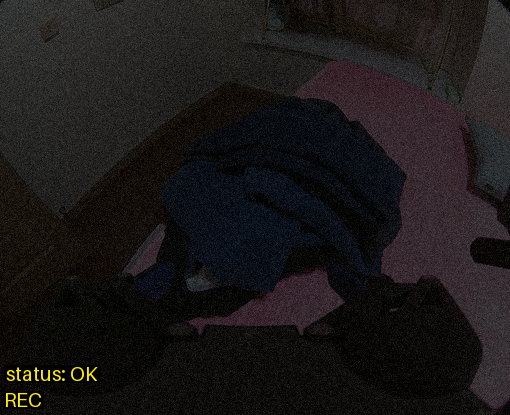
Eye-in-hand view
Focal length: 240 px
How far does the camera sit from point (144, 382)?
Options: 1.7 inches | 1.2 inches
1.7 inches

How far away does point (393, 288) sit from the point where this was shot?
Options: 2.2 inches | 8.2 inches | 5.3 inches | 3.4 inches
3.4 inches

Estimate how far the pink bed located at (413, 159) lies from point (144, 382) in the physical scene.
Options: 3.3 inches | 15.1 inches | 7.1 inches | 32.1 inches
32.1 inches

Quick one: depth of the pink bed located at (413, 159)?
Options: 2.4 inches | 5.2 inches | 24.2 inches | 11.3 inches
24.2 inches

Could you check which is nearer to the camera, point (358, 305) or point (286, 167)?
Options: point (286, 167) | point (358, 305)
point (358, 305)

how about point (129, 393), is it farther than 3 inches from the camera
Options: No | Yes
No

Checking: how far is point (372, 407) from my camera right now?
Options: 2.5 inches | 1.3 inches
1.3 inches

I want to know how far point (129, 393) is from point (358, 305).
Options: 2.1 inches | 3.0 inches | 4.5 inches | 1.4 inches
3.0 inches

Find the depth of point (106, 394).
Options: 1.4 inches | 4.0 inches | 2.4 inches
1.4 inches

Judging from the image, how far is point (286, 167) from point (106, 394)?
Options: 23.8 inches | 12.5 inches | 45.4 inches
12.5 inches

